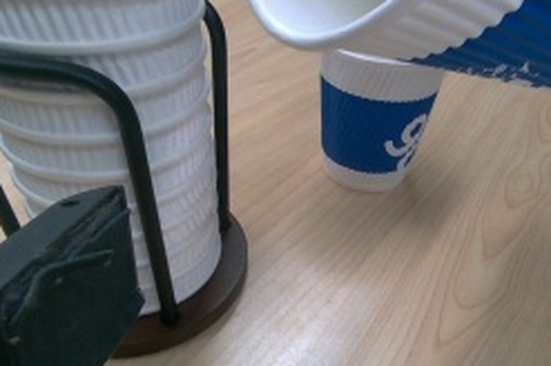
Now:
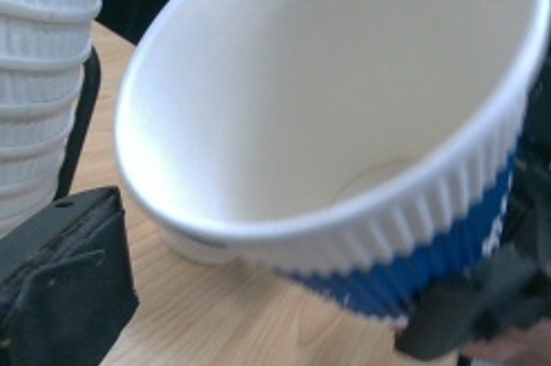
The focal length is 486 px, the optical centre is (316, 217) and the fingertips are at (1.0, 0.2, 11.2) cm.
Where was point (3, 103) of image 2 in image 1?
[140, 83]
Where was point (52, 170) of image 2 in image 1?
[203, 133]
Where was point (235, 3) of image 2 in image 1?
out of view
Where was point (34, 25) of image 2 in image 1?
[142, 0]
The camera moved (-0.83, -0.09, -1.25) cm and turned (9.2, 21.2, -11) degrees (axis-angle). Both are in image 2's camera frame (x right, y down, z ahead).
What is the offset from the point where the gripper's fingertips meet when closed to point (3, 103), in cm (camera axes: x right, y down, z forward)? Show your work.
Same point in image 1: (140, 83)
Lens distortion: small
Corrected for the turn = (140, 83) rotated by (-9.2, -21.2, 11) degrees = (-63, 88)
Disparity in x = -63 - 3 = -66 px
Pixels from centre = -63 - 316 = -379 px
Depth = (focal length × move right - pixels from centre × move ahead) / disparity = (486 × (-0.83) - (-379) × (-1.25)) / (-66) = (-403.38 - 473.75) / (-66) = -877.13 / (-66) = 13.3 cm
Right of the camera = (x - centre x) × depth / focal length = (3 - 316) × 13.3 / 486 = -8.6 cm
Down from the camera = (y - centre y) × depth / focal length = (103 - 217) × 13.3 / 486 = -3.1 cm
From the fingertips = (right, down, depth) - fingertips = (-8.6, -3.1, 13.3) - (1.0, 0.2, 11.2) = (-9.6, -3.3, 2.1) cm
Would closing now pinch that exact spot? no
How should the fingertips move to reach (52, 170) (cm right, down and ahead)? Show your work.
Same point in image 1: (203, 133)
Lens distortion: small
Corrected for the turn = (203, 133) rotated by (-9.2, -21.2, 11) degrees = (5, 163)
Disparity in x = 5 - 52 = -47 px
Pixels from centre = 5 - 316 = -311 px
Depth = (focal length × move right - pixels from centre × move ahead) / disparity = (486 × (-0.83) - (-311) × (-1.25)) / (-47) = (-403.38 - 388.75) / (-47) = -792.13 / (-47) = 16.9 cm
Right of the camera = (x - centre x) × depth / focal length = (52 - 316) × 16.9 / 486 = -9.2 cm
Down from the camera = (y - centre y) × depth / focal length = (170 - 217) × 16.9 / 486 = -1.6 cm
From the fingertips = (right, down, depth) - fingertips = (-9.2, -1.6, 16.9) - (1.0, 0.2, 11.2) = (-10.2, -1.8, 5.7) cm
Would closing now pinch that exact spot? no
